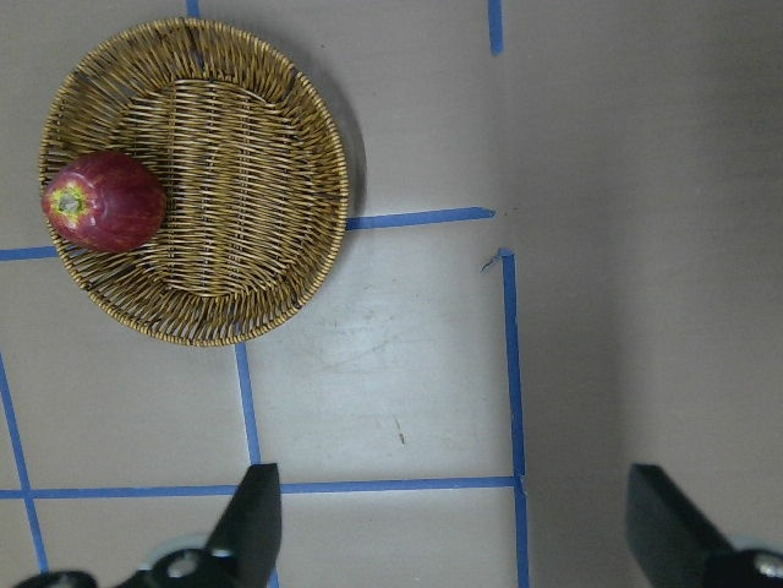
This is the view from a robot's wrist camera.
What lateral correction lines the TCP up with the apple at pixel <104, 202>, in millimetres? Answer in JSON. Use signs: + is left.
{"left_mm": 229}
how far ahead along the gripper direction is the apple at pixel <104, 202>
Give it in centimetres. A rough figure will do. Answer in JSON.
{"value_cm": 26}
